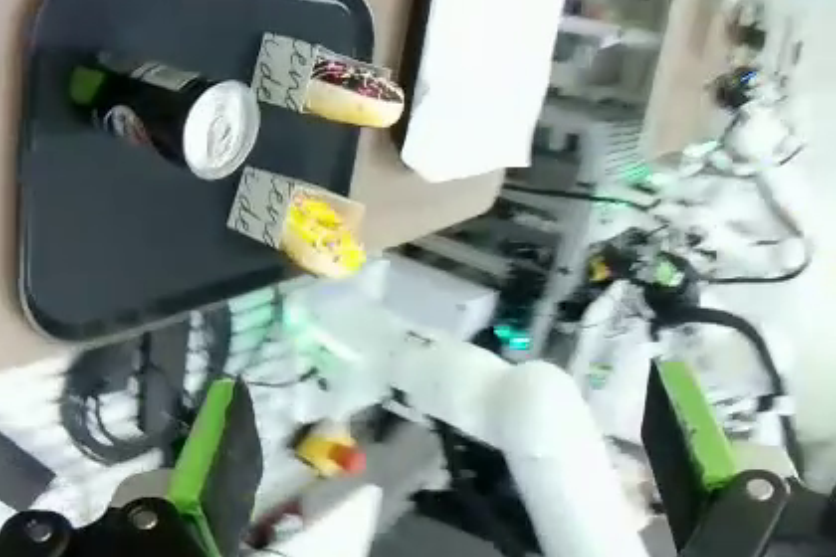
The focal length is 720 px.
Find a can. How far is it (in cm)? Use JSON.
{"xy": [202, 122], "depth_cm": 35.7}
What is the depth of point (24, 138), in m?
0.381
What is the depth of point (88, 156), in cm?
42.9
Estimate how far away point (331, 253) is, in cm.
56.4
